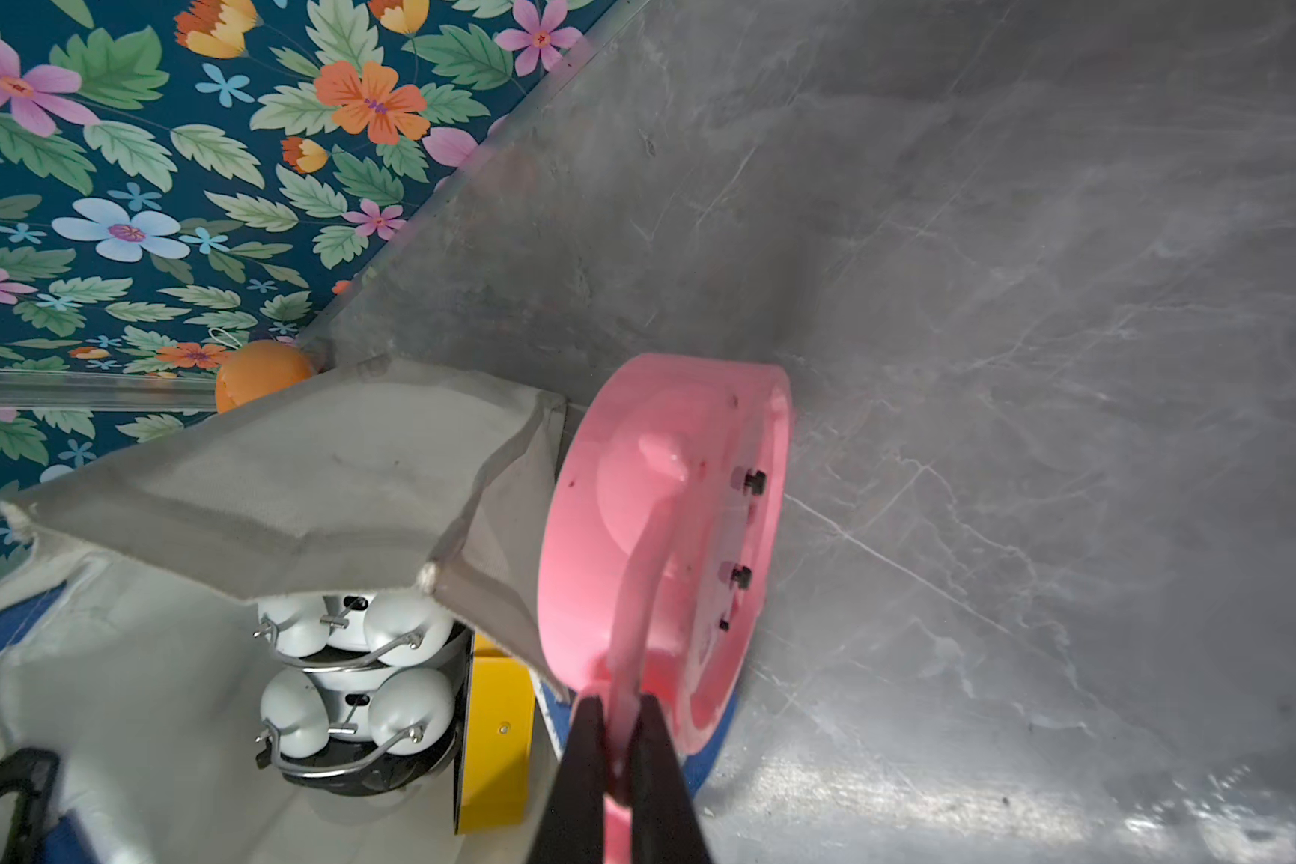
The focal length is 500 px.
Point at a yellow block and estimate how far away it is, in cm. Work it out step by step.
Position in the image: (497, 740)
Edge pixels: (466, 734), (532, 739)
Size in pixels = √((532 − 466)² + (739 − 734)²) = 66 px
Real size ≈ 3.9 cm
Distance = focal length × real size / size in pixels = 500 × 3.9 / 66 = 29.5 cm
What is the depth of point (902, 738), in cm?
24.8
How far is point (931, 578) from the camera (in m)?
0.239
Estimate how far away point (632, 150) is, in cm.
33.9
